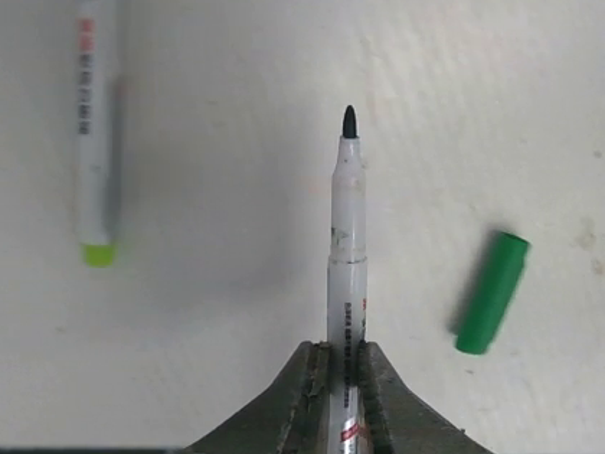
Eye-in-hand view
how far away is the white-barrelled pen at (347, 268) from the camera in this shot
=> 13.8 centimetres or so.
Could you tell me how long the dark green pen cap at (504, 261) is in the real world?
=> About 4.3 centimetres.
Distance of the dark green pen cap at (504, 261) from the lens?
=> The camera is 18.5 centimetres from the dark green pen cap at (504, 261).
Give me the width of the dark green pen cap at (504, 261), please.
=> Looks like 1.2 centimetres.
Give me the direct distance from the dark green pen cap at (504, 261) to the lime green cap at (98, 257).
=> I get 12.8 centimetres.
